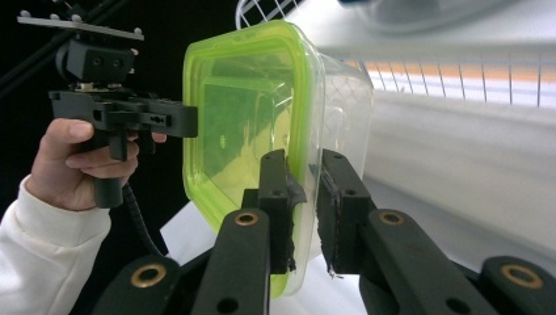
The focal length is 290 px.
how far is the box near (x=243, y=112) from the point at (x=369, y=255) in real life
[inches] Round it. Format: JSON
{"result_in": 5}
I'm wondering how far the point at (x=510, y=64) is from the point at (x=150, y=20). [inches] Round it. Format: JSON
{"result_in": 43}
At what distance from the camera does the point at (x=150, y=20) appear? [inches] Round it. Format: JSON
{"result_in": 41}
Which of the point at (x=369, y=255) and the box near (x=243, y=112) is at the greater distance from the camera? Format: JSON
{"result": "box near (x=243, y=112)"}
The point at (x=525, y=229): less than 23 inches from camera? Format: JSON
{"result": true}
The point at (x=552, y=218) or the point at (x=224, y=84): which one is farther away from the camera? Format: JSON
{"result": "point at (x=552, y=218)"}
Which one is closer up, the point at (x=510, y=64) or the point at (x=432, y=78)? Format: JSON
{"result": "point at (x=510, y=64)"}
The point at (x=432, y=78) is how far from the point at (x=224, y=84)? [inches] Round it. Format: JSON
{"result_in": 14}
